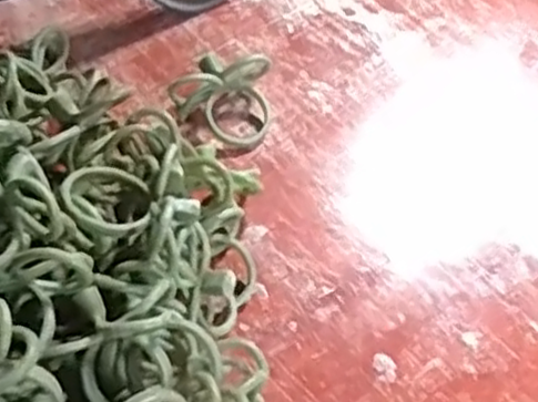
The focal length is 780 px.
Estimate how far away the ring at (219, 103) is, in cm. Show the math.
Edge pixels: (171, 101), (267, 101)
Real size ≈ 3.1 cm
Size in the image = 267 - 171 = 96 px
Distance = focal length · real size / size in the image = 780 · 3.1 / 96 = 25.2 cm
